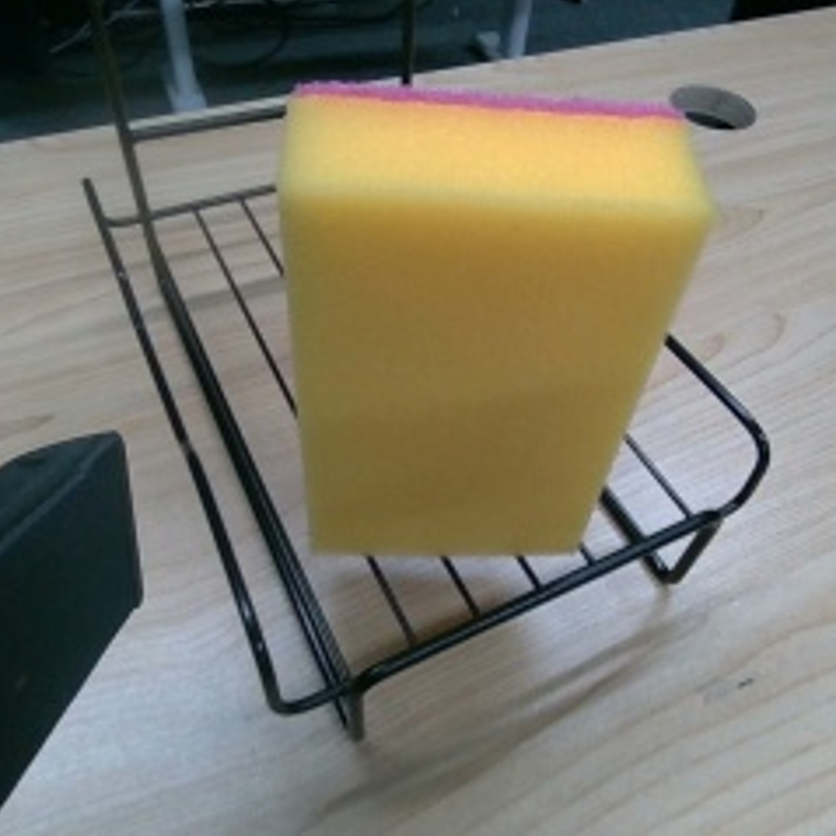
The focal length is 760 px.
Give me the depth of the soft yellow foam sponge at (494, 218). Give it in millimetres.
It's about 119 mm away.

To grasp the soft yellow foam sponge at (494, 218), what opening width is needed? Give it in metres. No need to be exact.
Around 0.07 m across.

